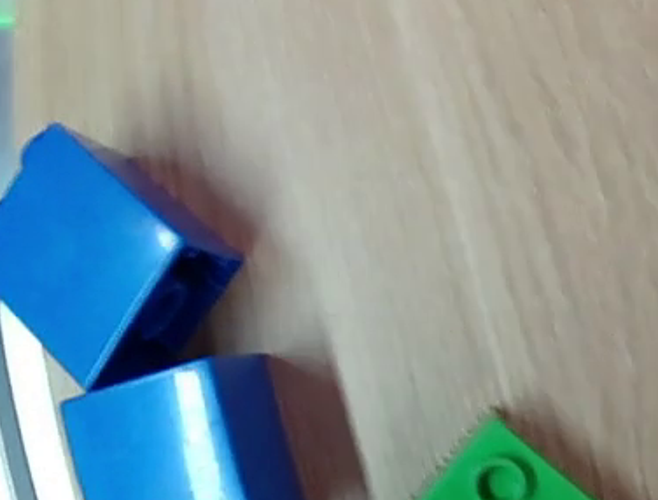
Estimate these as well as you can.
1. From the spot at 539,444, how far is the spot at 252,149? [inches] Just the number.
3.2
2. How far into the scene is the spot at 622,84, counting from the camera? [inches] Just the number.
5.4
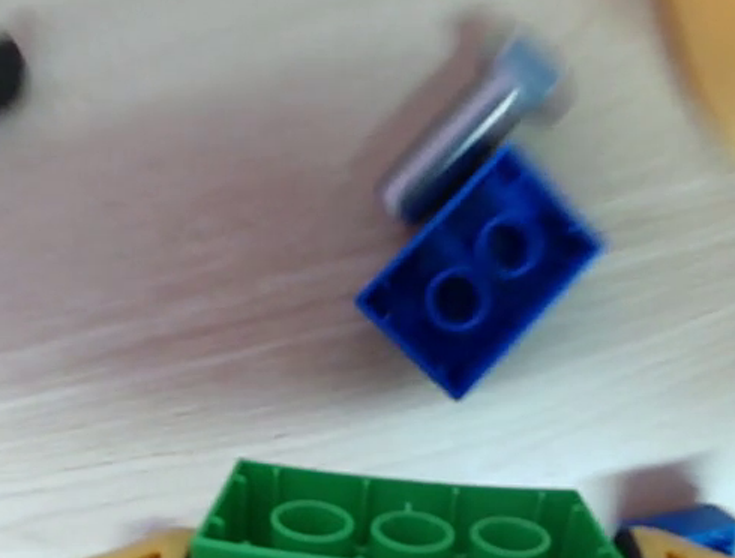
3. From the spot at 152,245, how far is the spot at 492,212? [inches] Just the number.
3.4
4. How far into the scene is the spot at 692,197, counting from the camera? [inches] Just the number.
6.0
